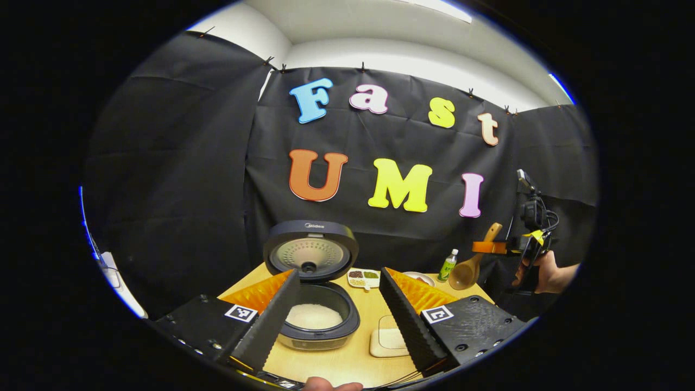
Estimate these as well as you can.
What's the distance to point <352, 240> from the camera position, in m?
0.364m
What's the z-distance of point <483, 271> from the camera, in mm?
862mm
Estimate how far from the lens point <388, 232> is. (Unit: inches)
37.2in
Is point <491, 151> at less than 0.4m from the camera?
no
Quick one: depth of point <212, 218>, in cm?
70.0cm
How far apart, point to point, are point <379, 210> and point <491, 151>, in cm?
94.9cm
